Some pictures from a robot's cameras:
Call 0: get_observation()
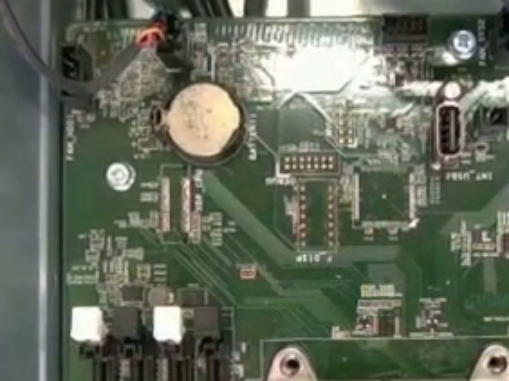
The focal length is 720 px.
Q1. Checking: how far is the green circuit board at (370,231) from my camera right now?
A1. roughly 19.4 centimeters

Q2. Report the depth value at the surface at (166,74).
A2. roughly 20.8 centimeters

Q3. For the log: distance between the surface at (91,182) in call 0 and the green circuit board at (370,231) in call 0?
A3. roughly 7.8 centimeters

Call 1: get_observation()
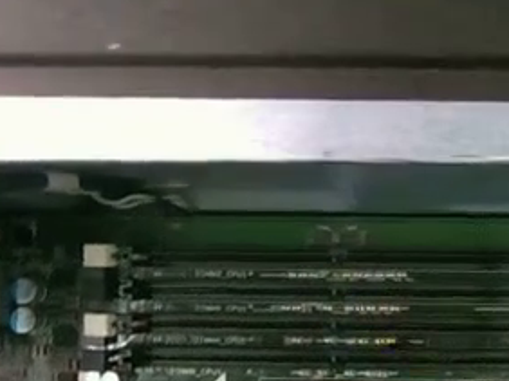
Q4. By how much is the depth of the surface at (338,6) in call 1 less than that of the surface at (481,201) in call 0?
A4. 11.6 centimeters

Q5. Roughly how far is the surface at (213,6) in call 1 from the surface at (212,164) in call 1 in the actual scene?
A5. roughly 1.6 centimeters

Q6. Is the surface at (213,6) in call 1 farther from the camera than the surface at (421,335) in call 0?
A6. no

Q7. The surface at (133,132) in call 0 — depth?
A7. roughly 20.7 centimeters

